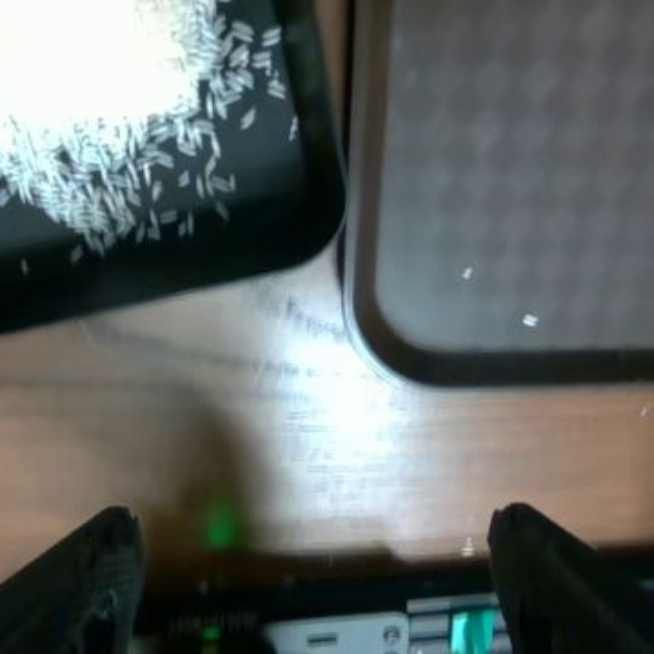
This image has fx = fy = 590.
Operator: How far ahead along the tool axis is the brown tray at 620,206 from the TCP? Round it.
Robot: Something like 0.16 metres.
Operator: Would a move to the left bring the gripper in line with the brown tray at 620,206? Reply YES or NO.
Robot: NO
